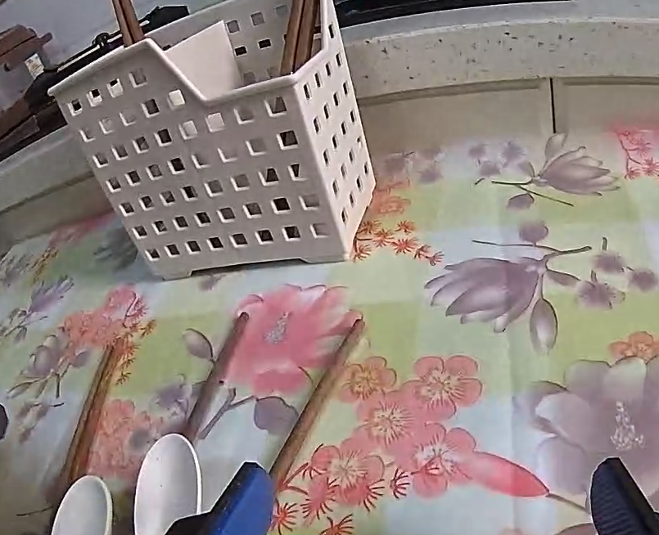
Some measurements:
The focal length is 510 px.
Q: how far the spot at pixel <409, 298> from the spot at pixel <65, 408>
A. 0.143m
B. 0.302m
C. 0.208m
A: C. 0.208m
Q: please estimate depth for the spot at pixel <190, 480>
A. 0.167m
B. 0.346m
C. 0.081m
D. 0.716m
A: A. 0.167m
Q: Can you estimate how far the spot at pixel <457, 470> is from the spot at pixel <533, 5>?
A. 0.301m
B. 0.145m
A: A. 0.301m
Q: Distance of the spot at pixel <533, 5> from the lens?
A. 0.293m
B. 0.139m
A: A. 0.293m
Q: Please report the distance between the lens and the spot at pixel <65, 408>.
A. 0.715m
B. 0.158m
C. 0.261m
D. 0.432m
A: C. 0.261m
Q: Estimate the distance between the camera and the spot at pixel <239, 372>.
A. 0.236m
B. 0.123m
A: A. 0.236m
Q: How far off is the spot at pixel <190, 480> from the spot at pixel <239, 372>?
A. 0.141m
B. 0.020m
C. 0.039m
D. 0.074m
A: D. 0.074m
Q: Compute the depth of the spot at pixel <457, 470> in camera coordinates.
A. 0.160m
B. 0.108m
C. 0.239m
A: A. 0.160m
